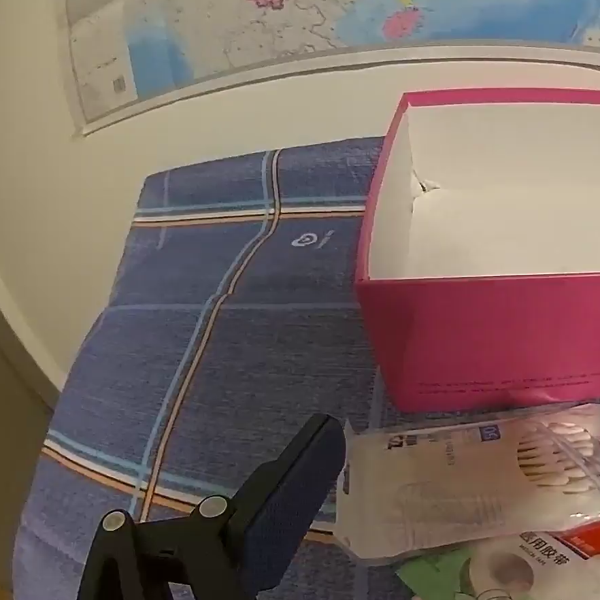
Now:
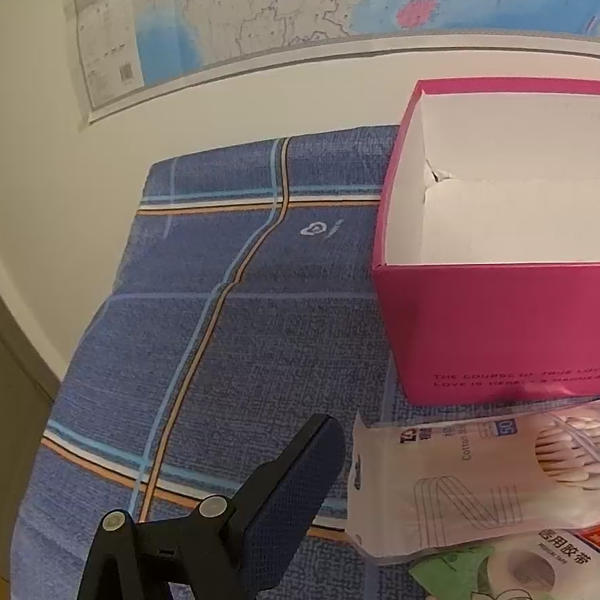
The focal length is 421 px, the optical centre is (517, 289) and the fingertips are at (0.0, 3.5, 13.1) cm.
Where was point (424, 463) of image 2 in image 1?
[409, 468]
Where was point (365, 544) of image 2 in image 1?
[354, 547]
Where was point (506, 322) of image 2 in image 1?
[486, 331]
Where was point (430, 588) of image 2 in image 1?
[415, 588]
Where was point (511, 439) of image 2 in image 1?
[494, 444]
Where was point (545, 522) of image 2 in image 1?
[526, 525]
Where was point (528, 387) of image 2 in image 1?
[510, 394]
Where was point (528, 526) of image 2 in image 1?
[510, 529]
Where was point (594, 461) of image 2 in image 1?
[574, 466]
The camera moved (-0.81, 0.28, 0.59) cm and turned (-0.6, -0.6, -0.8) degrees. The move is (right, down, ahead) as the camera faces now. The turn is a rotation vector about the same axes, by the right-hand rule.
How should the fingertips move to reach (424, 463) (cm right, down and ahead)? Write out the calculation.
In image 1: (409, 468)
Lens distortion: too large to triangulate
Depth ≈ 18.8 cm
Right of the camera ≈ -4.5 cm
Down from the camera ≈ 8.4 cm
From the fingertips = (right, down, depth) − fingertips = (-4.5, 8.4, 18.8) − (0.0, 3.5, 13.1) = (-4.5, 4.9, 5.7) cm
Between the fingers? no
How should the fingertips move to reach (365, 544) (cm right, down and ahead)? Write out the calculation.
In image 1: (354, 547)
Lens distortion: too large to triangulate
Depth ≈ 15.0 cm
Right of the camera ≈ -6.6 cm
Down from the camera ≈ 11.1 cm
From the fingertips = (right, down, depth) − fingertips = (-6.6, 11.1, 15.0) − (0.0, 3.5, 13.1) = (-6.6, 7.6, 1.9) cm
Between the fingers? no
